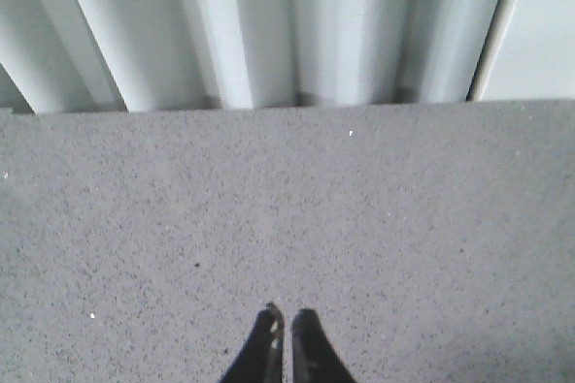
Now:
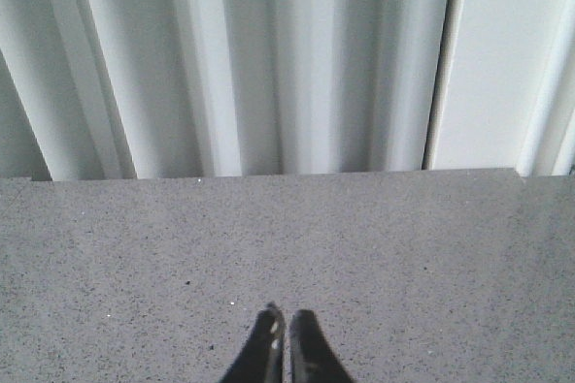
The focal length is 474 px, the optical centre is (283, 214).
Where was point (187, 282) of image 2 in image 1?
[197, 264]
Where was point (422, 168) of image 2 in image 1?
[469, 97]
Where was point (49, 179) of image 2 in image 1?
[31, 112]
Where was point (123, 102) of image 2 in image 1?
[102, 27]
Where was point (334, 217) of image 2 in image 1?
[360, 174]
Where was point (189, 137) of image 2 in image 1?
[187, 63]
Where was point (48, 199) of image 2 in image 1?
[34, 141]
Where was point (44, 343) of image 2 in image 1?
[51, 341]
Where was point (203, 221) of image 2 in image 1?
[210, 177]
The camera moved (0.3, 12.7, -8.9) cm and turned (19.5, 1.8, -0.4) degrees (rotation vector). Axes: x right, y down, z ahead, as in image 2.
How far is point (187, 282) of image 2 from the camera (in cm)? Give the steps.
Same point in image 1: (197, 264)
Lens distortion: small
With the camera's turn undone = (197, 264) rotated by (-19.5, -1.8, 0.4) degrees = (171, 441)
Disparity in y = 441 - 282 = 159 px
Pixels from centre = 441 - 214 = 227 px
Depth = (focal length * move down - pixels from centre * move ahead) / disparity = (474 * 12.7 - 227 * (-8.9)) / 159 = (6019.8 - (-2020.3)) / 159 = 8040.1 / 159 = 50.6 cm
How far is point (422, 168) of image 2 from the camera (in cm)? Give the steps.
Same point in image 1: (469, 97)
Lens distortion: small
With the camera's turn undone = (469, 97) rotated by (-19.5, -1.8, 0.4) degrees = (448, 262)
Disparity in y = 262 - 168 = 94 px
Pixels from centre = 262 - 214 = 48 px
Depth = (focal length * move down - pixels from centre * move ahead) / disparity = (474 * 12.7 - 48 * (-8.9)) / 94 = (6019.8 - (-427.2)) / 94 = 6447 / 94 = 68.6 cm
